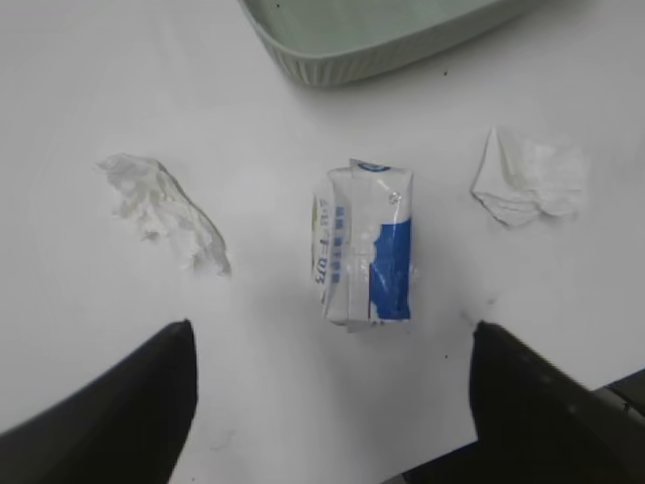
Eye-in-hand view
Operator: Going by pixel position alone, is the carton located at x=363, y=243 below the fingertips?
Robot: No.
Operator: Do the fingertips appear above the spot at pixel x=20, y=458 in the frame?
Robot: Yes.
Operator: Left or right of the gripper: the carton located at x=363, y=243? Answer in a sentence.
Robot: Horizontally, the carton located at x=363, y=243 is offset from the gripper to the right.
